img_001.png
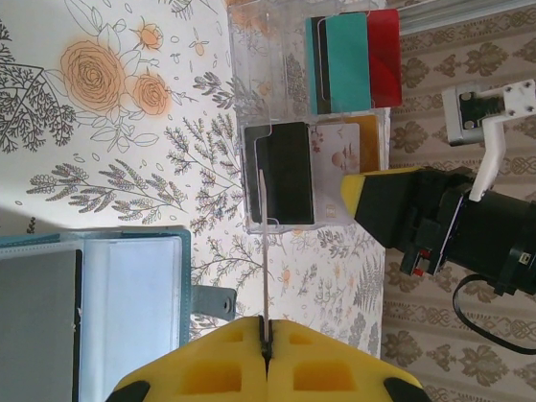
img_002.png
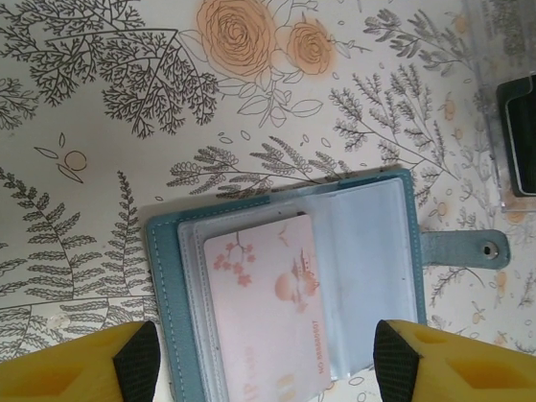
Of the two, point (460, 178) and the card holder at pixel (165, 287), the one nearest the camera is the card holder at pixel (165, 287).
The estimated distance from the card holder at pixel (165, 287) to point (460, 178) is 21 cm.
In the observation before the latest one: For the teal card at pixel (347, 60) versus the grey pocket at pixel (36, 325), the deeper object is the teal card.
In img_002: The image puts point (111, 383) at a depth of 7 cm.
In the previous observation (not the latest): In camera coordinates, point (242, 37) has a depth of 33 cm.
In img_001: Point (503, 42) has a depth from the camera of 71 cm.
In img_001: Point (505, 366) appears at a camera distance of 62 cm.
